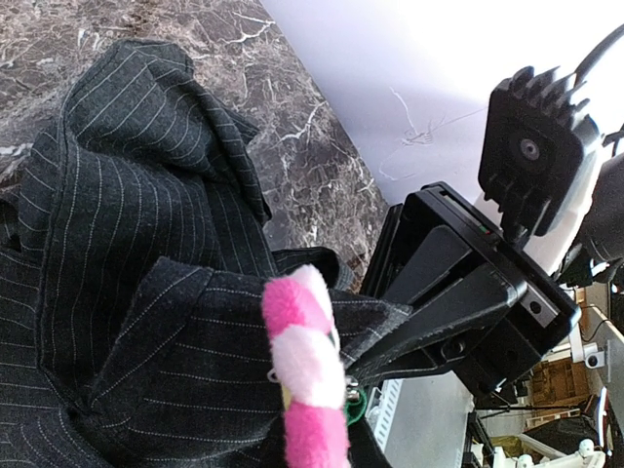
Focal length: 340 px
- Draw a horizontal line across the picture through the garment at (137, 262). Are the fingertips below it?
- yes
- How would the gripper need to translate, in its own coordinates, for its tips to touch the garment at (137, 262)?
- left by 8.6 cm, up by 1.3 cm, forward by 6.8 cm
